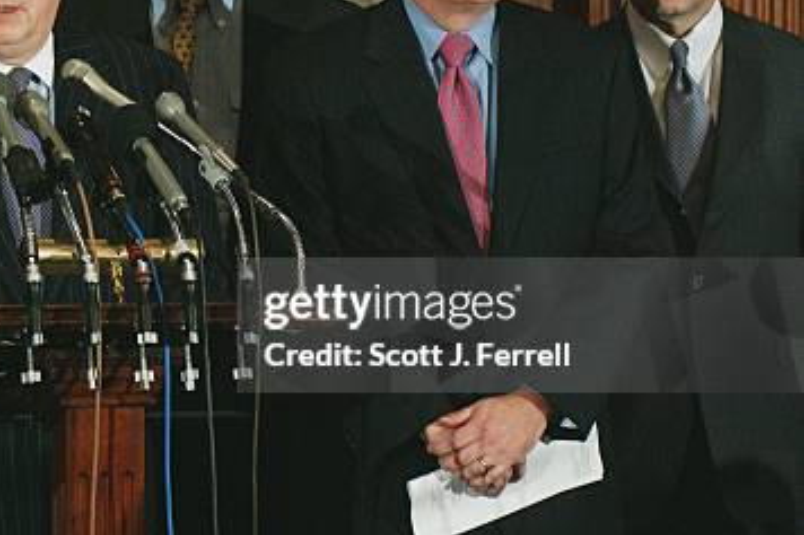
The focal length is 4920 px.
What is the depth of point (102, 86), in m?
7.20
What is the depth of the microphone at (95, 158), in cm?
670.7
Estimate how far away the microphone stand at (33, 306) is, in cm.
642.2
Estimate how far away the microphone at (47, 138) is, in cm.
670.7
